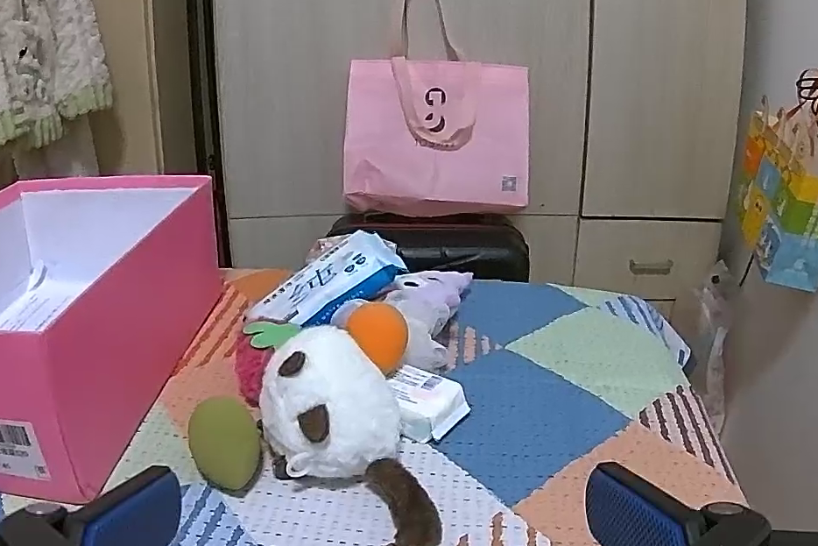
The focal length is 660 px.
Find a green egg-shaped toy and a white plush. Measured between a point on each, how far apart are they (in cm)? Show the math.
Green egg-shaped toy: at (226, 444), depth ≈ 34.4 cm
White plush: at (334, 403), depth ≈ 33.1 cm
Difference in the image plane ≈ 6.5 cm
Depth difference = 34.4 − 33.1 = 1.3 cm
Distance = √(difference in the image plane² + depth difference²) = √(6.5² + 1.3²) = 6.6 cm
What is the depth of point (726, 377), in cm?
125.2
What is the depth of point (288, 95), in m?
1.147
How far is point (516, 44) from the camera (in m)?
1.104
